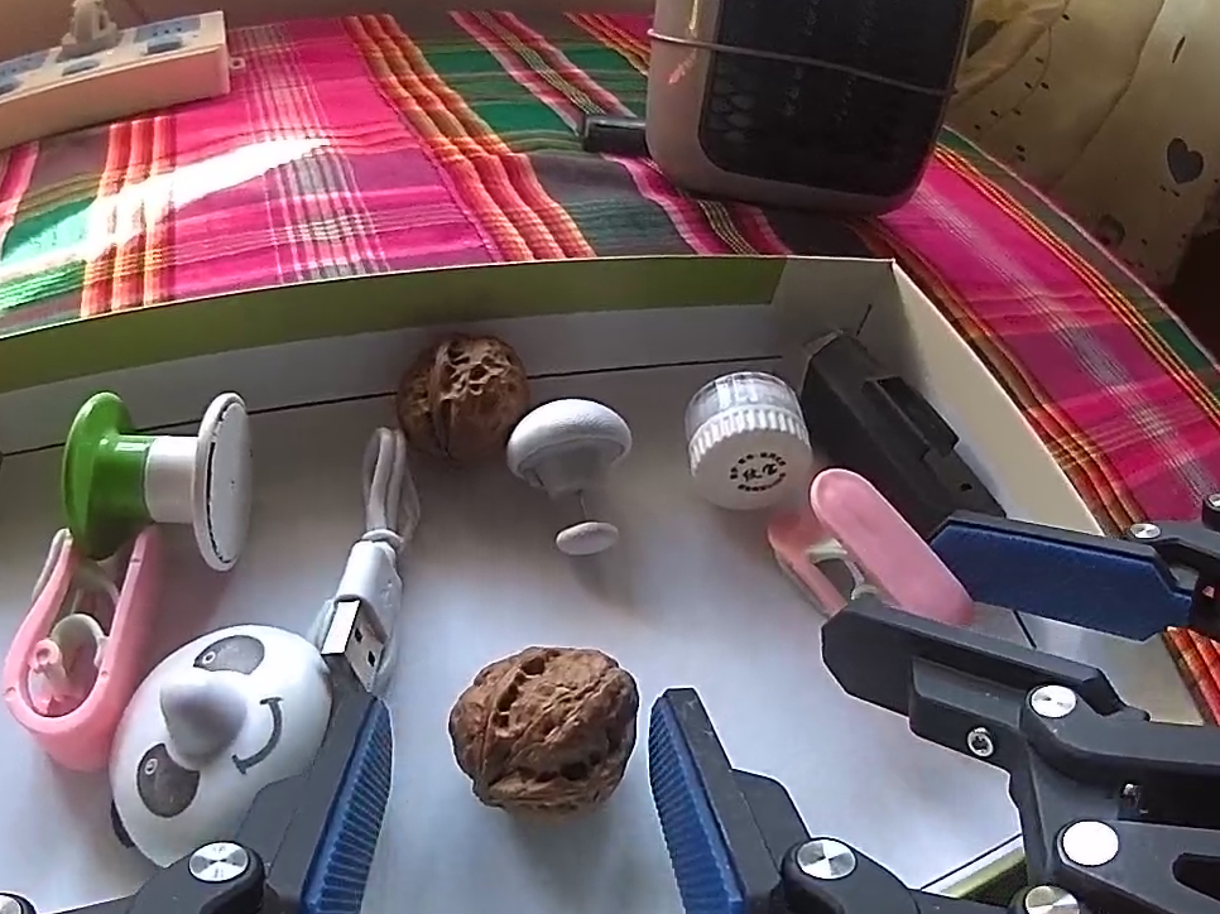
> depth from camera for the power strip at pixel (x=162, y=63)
Close to 28.0 centimeters.
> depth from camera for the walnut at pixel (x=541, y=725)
Close to 11.0 centimeters.
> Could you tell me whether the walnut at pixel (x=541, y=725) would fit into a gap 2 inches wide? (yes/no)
Yes
